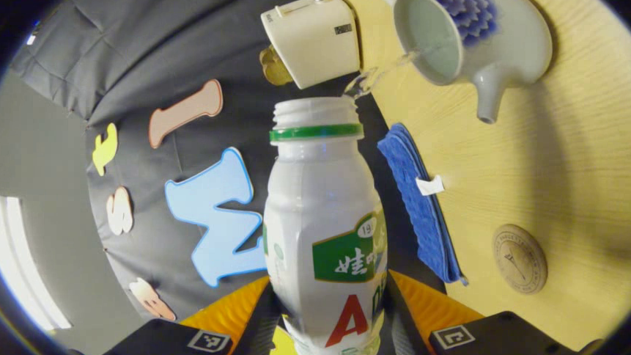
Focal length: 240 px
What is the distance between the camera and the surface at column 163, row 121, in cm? 63
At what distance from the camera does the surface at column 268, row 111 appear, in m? 0.57
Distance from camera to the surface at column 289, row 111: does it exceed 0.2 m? No
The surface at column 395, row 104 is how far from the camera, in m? 0.40
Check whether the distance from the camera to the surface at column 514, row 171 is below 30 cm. Yes
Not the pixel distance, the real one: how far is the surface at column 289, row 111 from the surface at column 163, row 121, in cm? 75
